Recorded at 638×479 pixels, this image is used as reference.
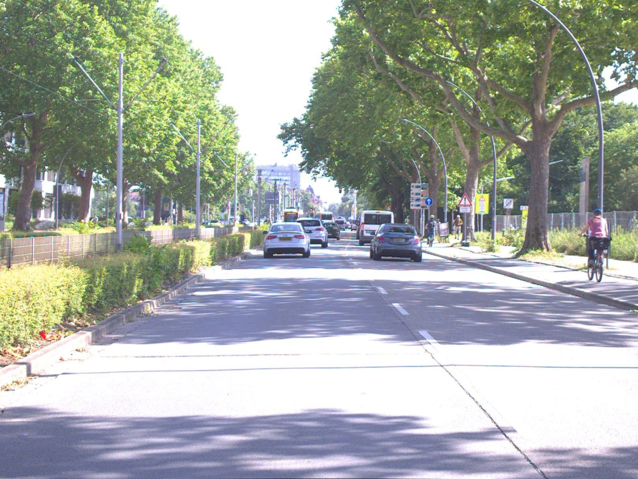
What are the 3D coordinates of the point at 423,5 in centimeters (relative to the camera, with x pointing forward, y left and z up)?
(5047, -387, 857)

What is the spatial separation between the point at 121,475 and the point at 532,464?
2.58m

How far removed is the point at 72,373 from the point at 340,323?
6.58 meters

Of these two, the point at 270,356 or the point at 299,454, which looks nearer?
the point at 299,454

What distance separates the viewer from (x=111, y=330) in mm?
18095

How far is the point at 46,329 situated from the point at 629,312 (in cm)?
1300

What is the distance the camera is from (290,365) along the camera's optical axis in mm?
14530

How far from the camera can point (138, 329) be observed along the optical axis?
19810mm

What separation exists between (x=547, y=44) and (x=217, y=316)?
33507 millimetres

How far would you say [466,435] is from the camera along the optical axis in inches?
388

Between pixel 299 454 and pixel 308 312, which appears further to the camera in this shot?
pixel 308 312

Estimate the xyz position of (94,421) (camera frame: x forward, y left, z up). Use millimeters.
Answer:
(10588, 1737, -1399)

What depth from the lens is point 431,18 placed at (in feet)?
164

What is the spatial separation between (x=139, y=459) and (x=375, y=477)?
63.1 inches

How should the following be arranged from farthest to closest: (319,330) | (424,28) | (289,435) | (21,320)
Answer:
(424,28), (319,330), (21,320), (289,435)

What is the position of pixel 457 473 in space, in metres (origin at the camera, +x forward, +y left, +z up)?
(8.45, -0.85, -1.43)

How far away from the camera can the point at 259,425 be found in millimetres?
10109

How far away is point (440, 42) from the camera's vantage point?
5651 cm

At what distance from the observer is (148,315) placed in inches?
853

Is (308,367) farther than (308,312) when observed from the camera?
No

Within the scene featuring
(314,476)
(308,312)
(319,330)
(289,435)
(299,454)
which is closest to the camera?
(314,476)

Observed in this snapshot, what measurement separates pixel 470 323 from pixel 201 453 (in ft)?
39.4

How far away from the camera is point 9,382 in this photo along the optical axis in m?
12.2
